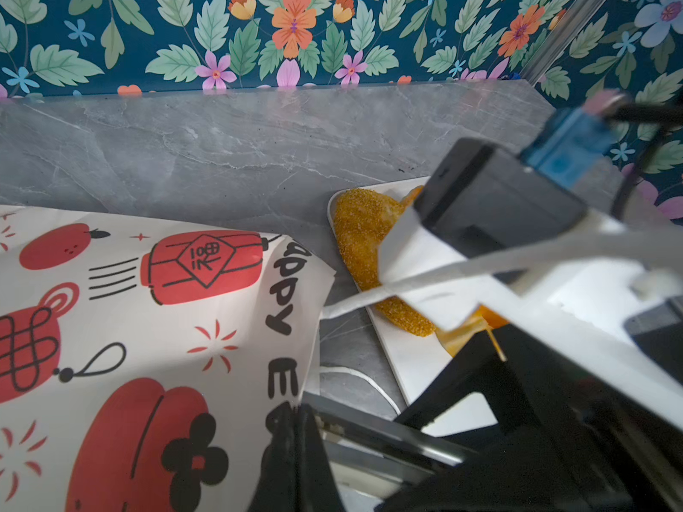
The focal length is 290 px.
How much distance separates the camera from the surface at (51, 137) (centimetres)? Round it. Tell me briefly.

Close to 30 centimetres.

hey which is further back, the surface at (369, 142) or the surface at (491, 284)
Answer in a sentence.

The surface at (369, 142) lies farther out.

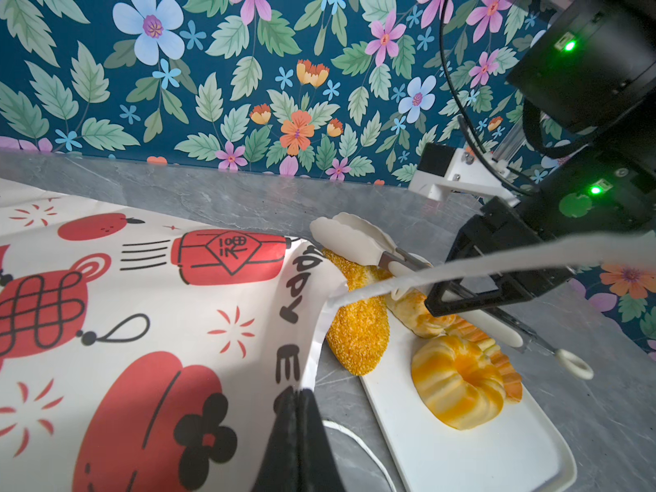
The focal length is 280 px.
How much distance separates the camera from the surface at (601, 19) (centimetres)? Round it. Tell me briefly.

Close to 17 centimetres.

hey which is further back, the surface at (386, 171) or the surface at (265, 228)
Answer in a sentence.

The surface at (386, 171) lies farther out.

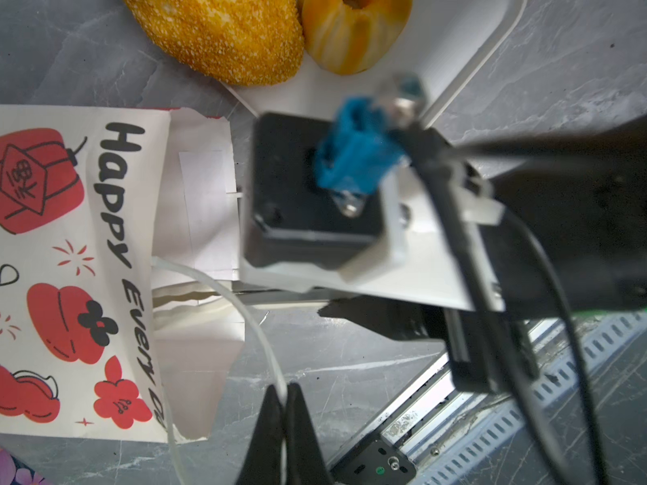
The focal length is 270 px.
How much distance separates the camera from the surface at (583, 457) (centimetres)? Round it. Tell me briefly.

Close to 36 centimetres.

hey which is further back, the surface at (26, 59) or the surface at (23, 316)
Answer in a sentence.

The surface at (26, 59) lies farther out.

